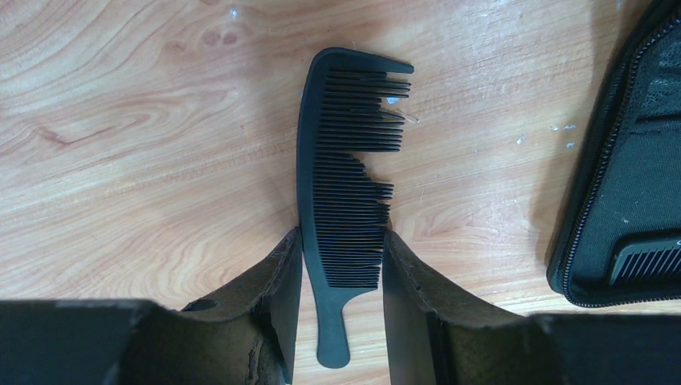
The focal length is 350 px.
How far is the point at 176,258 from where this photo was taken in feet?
0.531

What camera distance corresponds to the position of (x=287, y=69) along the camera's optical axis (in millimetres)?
103

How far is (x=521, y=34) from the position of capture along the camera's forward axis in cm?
9.6

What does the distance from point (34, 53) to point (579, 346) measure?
143 millimetres

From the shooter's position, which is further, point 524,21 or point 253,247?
point 253,247

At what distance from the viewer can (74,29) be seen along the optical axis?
9.6 centimetres

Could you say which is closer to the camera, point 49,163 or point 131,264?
point 49,163

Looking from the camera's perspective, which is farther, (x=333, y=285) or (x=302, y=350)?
(x=302, y=350)

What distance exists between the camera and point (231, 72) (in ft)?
0.341

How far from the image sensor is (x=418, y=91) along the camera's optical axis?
0.353 feet

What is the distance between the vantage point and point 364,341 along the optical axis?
0.212 metres

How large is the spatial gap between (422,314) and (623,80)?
0.092m

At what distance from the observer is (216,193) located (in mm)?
135

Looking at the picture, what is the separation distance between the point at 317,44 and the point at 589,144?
0.094 m

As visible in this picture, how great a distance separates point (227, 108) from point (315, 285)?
0.093 meters

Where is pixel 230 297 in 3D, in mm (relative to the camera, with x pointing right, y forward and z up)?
(-26, 76, -22)

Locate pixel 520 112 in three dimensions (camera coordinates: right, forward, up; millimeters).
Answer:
(56, 112, 27)
